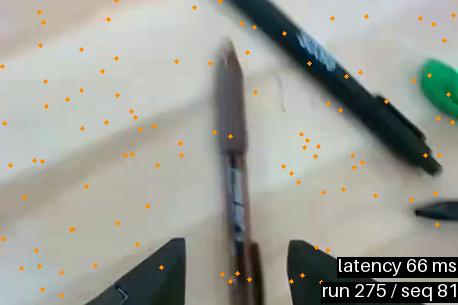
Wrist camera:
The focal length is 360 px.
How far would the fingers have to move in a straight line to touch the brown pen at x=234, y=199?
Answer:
approximately 0.04 m
